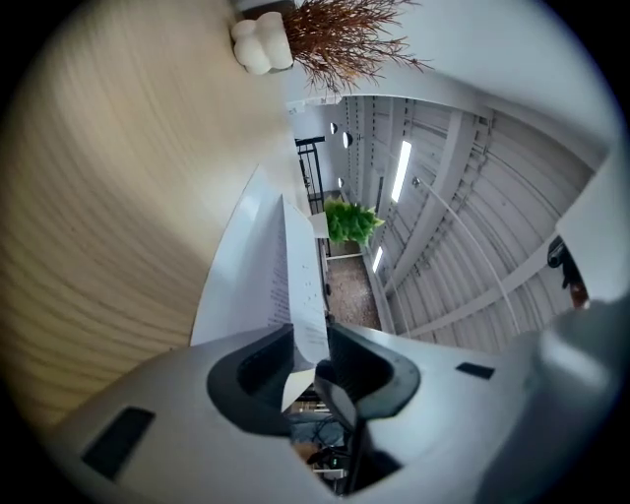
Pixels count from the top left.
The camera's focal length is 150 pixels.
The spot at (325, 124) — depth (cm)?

413.9 cm.

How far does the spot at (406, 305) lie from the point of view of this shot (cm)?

364.2 cm.

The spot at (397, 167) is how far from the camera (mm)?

3087 mm.

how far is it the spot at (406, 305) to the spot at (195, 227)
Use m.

4.683 m.

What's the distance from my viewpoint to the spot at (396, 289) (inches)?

157.0 in.

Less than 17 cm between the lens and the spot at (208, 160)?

Yes.

